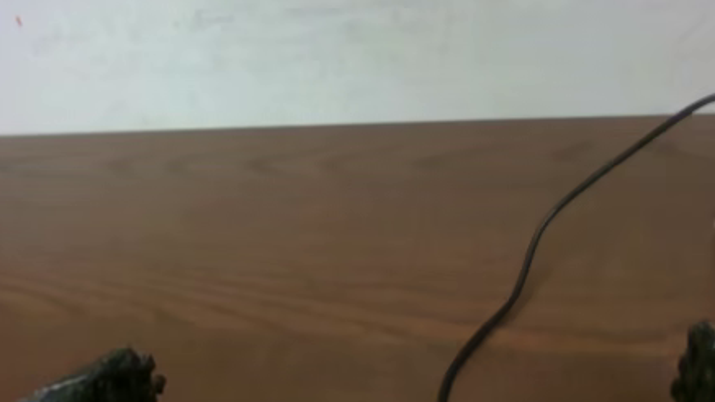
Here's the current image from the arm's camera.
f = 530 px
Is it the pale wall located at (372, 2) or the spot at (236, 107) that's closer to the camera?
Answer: Closer: the pale wall located at (372, 2)
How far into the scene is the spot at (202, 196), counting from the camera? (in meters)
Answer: It's about 0.564 m away.
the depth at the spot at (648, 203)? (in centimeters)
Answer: The camera is 41.2 cm from the spot at (648, 203).
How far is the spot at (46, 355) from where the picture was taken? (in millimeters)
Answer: Somewhere near 391 mm.
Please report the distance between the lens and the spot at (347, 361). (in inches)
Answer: The camera is 13.1 in from the spot at (347, 361).
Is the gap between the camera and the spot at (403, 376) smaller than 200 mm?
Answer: No
